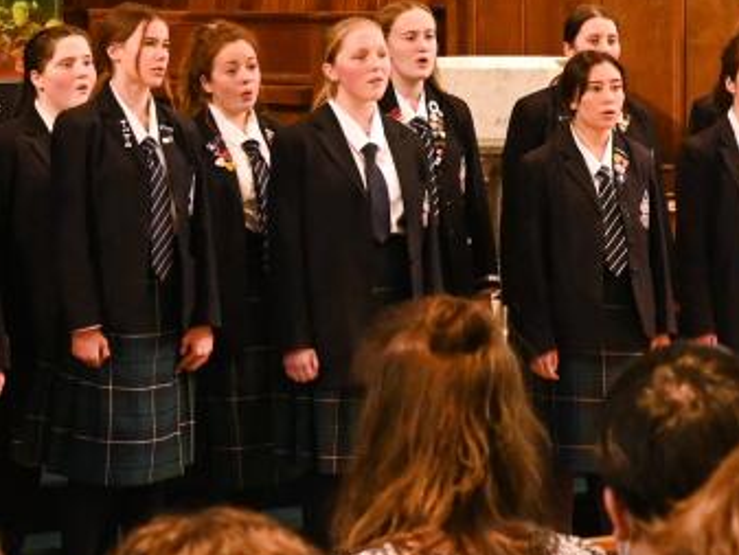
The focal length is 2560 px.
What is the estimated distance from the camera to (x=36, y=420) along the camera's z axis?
6.53 metres

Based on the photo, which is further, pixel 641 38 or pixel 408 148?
pixel 641 38

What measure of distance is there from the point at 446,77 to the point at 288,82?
3.27 metres

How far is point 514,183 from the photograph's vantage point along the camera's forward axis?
681cm

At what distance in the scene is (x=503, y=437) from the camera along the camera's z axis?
330 cm

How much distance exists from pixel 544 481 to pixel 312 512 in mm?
3391

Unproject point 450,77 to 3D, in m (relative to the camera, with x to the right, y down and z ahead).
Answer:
(0.25, -0.61, 7.79)

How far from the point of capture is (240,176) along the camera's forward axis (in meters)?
6.70

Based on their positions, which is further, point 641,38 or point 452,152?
point 641,38

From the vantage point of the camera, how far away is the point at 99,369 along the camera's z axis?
6363mm

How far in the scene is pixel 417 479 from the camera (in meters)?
3.27

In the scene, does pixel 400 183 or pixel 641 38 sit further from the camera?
pixel 641 38

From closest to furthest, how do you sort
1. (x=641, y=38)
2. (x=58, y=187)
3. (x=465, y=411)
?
1. (x=465, y=411)
2. (x=58, y=187)
3. (x=641, y=38)

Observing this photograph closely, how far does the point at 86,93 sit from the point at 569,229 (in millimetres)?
1293

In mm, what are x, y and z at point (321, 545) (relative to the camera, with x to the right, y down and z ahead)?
(-125, 697, 6673)

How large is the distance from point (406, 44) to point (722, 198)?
3.13 feet

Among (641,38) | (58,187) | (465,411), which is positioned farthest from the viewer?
(641,38)

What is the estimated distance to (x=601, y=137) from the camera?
6733 millimetres

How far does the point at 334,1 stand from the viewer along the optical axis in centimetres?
1228

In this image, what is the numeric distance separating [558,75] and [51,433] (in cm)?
180

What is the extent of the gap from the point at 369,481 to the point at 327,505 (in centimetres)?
325

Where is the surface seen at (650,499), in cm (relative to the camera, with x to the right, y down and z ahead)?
(31, 25, 285)

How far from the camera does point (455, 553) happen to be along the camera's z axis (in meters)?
3.24
